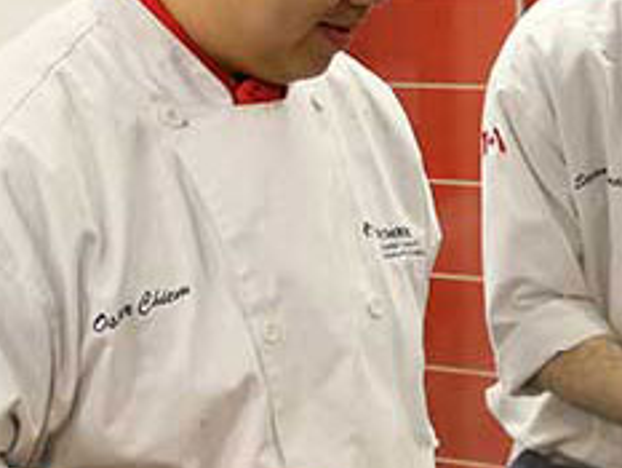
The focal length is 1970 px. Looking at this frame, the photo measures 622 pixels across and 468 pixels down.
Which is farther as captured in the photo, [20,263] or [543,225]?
[543,225]

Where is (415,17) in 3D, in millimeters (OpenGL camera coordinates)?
(210, 438, -3993)

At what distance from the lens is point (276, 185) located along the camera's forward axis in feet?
5.41

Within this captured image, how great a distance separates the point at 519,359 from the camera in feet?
7.88

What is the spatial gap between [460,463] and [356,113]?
2385 millimetres

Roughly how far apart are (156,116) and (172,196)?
0.07 metres

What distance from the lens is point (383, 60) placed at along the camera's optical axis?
13.3 feet

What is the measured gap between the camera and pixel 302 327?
163 cm

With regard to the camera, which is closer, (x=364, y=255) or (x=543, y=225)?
(x=364, y=255)

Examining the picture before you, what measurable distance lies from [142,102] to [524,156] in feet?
3.01

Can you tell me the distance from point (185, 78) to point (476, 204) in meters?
2.40

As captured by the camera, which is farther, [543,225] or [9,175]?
[543,225]

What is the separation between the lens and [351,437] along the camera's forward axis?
5.43 ft

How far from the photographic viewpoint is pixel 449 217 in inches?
158

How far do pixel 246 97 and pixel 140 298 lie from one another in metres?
0.21

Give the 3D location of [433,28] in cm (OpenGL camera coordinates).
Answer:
(25, 41, -396)

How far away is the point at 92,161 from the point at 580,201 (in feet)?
3.29

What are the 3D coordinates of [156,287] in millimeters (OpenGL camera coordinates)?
(-121, -42, -1562)

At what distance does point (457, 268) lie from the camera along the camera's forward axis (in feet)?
13.2

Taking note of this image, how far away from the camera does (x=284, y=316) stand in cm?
162

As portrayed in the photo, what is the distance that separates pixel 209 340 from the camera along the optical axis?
158 centimetres
